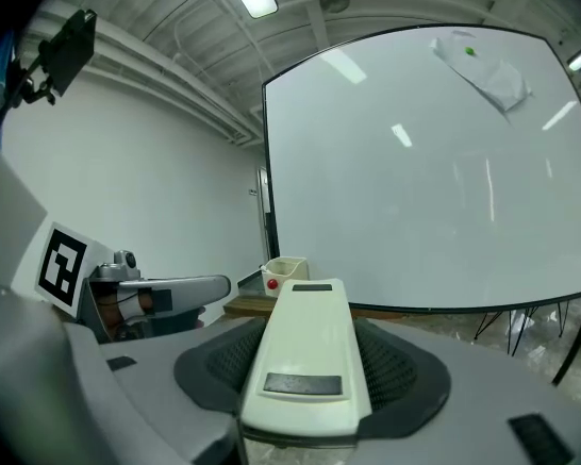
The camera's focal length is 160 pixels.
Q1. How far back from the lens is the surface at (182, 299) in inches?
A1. 5 inches

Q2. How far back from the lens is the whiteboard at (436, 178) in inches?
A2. 11 inches

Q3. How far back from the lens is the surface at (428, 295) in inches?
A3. 12 inches

